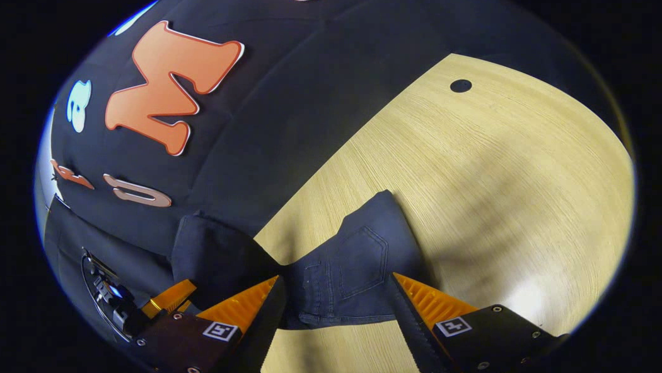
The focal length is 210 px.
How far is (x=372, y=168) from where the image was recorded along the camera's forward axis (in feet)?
1.399

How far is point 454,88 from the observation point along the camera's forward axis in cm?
33.9

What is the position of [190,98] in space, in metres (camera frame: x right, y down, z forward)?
(-0.295, -0.215, 0.308)

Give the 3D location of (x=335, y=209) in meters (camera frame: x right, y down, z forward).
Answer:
(0.011, 0.060, 0.453)

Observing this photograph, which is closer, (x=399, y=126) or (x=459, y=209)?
(x=459, y=209)

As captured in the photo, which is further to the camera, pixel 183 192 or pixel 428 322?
pixel 183 192

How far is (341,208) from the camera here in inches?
17.32

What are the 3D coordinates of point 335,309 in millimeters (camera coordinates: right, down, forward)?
(7, 232, 276)

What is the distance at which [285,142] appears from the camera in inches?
18.77

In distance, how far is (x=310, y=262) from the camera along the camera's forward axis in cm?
39.3

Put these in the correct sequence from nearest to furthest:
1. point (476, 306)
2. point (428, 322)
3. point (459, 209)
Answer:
point (428, 322) < point (476, 306) < point (459, 209)

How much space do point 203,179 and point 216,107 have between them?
254mm

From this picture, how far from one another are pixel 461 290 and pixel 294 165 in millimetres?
498

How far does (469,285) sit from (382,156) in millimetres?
330

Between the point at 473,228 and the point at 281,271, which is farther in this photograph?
the point at 281,271

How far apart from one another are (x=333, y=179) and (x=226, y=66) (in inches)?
15.67

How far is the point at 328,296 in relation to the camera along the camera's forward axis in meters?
0.304

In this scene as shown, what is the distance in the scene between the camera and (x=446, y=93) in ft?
1.168

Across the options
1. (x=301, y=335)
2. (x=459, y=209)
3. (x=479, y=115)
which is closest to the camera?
(x=459, y=209)

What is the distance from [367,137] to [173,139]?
490 mm

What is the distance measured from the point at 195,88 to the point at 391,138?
446mm

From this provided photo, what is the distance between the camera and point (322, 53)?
1.062ft

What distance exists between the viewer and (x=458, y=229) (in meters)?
0.228
